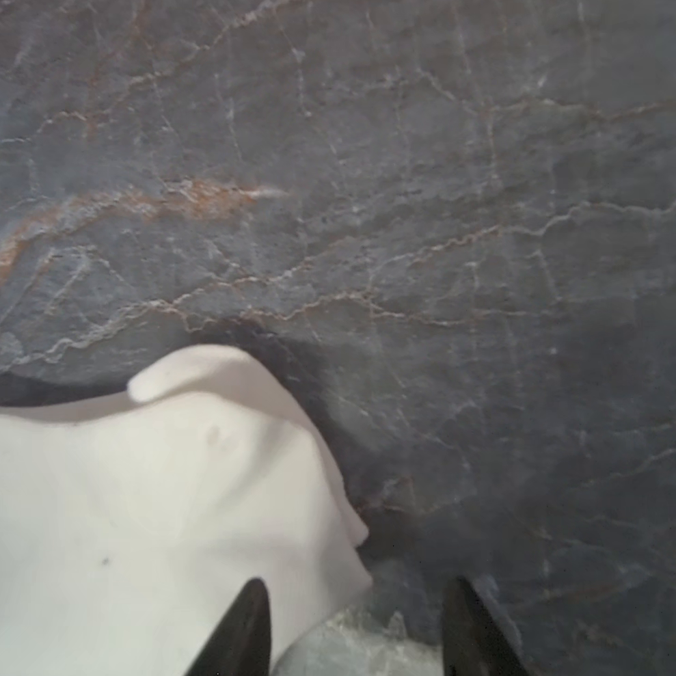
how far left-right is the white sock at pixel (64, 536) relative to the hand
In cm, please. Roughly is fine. left 9
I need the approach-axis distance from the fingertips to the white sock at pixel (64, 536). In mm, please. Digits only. 35
